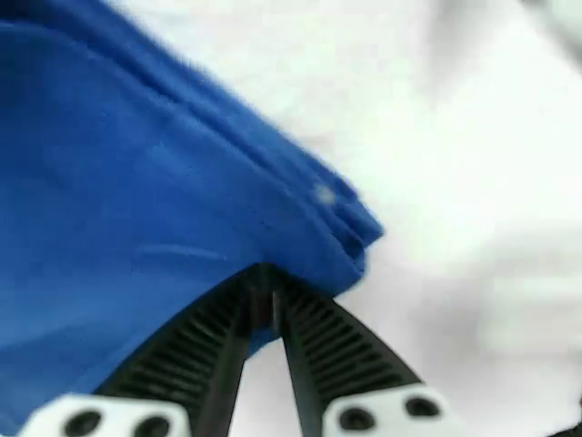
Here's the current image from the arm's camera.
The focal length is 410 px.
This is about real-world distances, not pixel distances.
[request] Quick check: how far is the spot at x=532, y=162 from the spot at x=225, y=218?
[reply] Around 99 mm, point to point.
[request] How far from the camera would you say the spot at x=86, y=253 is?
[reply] I'd say 131 mm.
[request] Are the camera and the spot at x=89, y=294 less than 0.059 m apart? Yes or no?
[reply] No
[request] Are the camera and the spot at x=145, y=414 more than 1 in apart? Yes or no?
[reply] Yes
